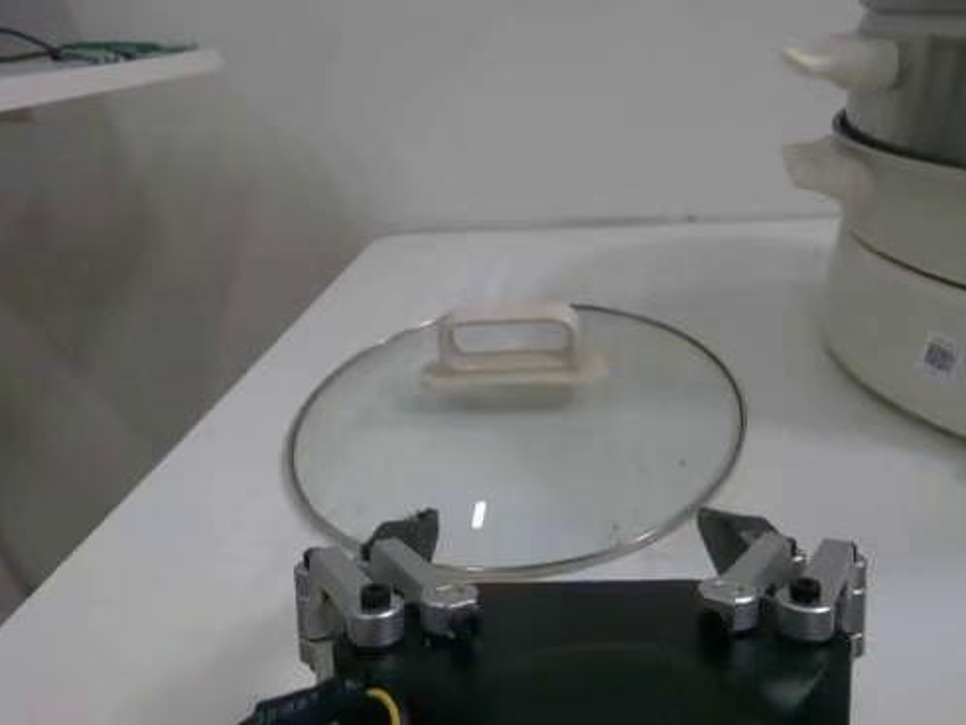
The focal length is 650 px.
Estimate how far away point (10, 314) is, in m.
0.89
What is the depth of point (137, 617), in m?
0.30
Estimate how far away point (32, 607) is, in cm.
30.9
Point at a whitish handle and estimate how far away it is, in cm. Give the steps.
Position in the image: (848, 60)
Opposite edges: (789, 63), (897, 63)
Span in pixels = 897 - 789 = 108 px
Actual span ≈ 5.2 cm
Distance = focal length × actual span / span in pixels = 650 × 5.2 / 108 = 31.3 cm
